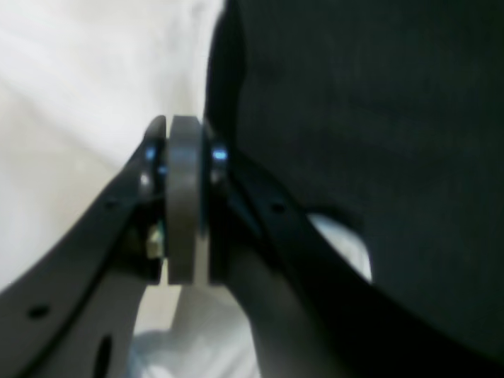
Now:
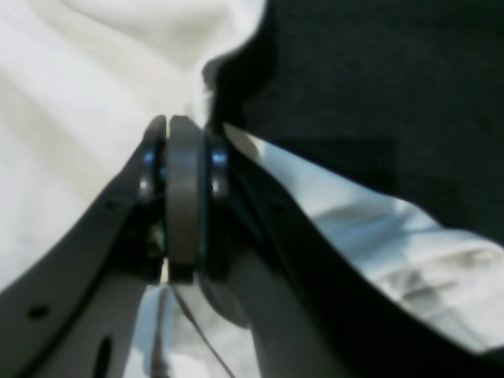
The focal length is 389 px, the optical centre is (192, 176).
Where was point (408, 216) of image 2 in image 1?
hidden
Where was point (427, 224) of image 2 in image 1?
hidden
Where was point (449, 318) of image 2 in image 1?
hidden
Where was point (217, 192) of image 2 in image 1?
on the gripper
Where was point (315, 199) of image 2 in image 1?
hidden
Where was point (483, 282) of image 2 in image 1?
hidden
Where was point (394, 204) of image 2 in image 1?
hidden
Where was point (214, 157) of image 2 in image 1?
on the gripper
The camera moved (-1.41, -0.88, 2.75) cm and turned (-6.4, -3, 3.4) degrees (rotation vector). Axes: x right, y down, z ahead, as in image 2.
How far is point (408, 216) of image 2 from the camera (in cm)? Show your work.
Same point in image 1: hidden, so can't triangulate
Depth by eye ≈ 12.5 cm
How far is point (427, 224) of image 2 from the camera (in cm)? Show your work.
Same point in image 1: hidden, so can't triangulate
Depth by eye ≈ 12.3 cm
